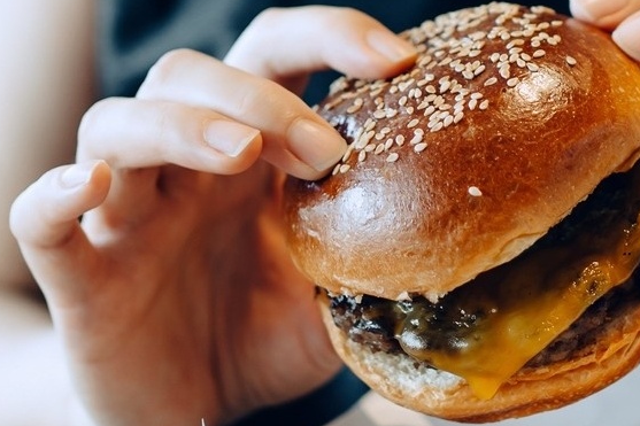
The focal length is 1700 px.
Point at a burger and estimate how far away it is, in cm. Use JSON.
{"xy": [496, 218], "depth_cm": 42.7}
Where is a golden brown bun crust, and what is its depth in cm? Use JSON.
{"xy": [468, 149], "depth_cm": 43.1}
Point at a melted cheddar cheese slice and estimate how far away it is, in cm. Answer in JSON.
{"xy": [548, 280], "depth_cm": 44.7}
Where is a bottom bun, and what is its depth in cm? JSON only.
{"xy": [522, 385], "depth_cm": 44.7}
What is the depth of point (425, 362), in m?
0.454
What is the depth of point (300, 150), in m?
0.446
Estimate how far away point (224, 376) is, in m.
0.582
